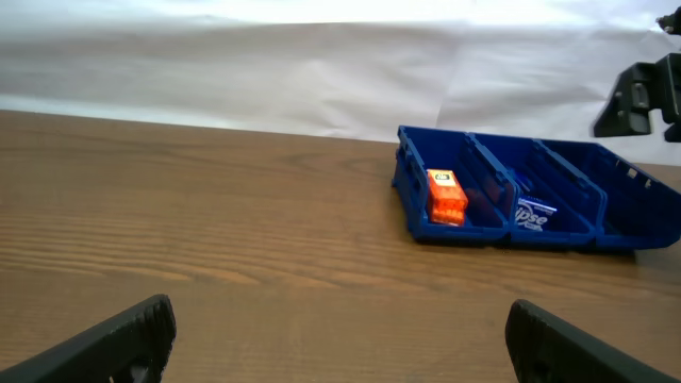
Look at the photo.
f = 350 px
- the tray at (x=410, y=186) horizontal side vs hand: right
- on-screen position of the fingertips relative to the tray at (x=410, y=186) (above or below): below
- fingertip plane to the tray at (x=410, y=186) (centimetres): 31.1
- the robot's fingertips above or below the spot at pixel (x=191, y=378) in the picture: above
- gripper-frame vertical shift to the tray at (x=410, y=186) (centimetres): down 10.6
